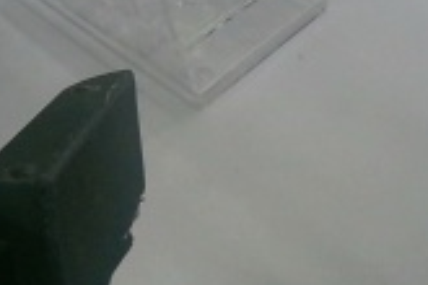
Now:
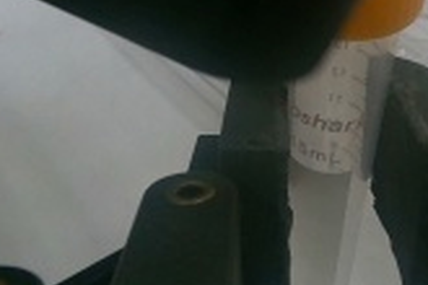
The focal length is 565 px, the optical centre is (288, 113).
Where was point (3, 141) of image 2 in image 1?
out of view
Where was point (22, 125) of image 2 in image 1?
out of view
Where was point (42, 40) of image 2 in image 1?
out of view
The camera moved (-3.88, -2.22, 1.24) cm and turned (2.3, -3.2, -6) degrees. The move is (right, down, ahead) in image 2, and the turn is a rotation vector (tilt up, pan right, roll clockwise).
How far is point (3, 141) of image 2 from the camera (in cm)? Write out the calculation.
Match in image 1: out of view, so can't triangulate
Depth by eye ≈ 23.1 cm
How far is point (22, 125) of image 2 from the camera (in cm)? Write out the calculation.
Match in image 1: out of view, so can't triangulate
Depth by eye ≈ 23.7 cm
